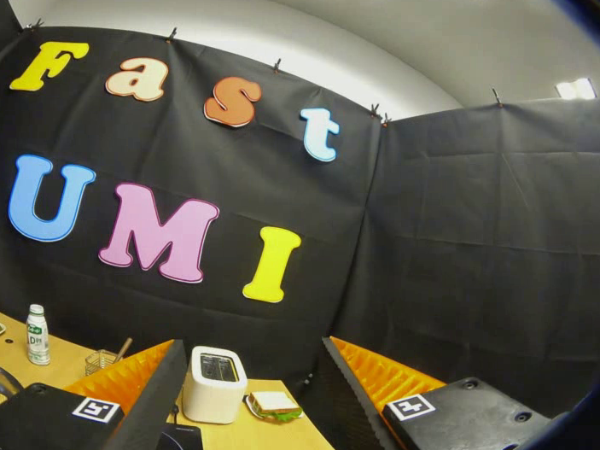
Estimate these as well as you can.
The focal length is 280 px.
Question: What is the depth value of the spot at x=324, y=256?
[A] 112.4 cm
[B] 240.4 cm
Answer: A

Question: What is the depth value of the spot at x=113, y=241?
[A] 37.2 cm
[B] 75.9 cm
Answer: B

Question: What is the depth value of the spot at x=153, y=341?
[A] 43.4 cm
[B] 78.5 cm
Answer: B

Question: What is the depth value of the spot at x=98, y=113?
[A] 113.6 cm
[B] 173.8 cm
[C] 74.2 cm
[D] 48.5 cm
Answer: C

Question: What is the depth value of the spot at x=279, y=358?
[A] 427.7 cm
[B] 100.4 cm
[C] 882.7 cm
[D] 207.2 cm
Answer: B

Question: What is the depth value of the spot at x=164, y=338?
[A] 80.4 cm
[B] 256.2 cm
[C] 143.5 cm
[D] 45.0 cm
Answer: A

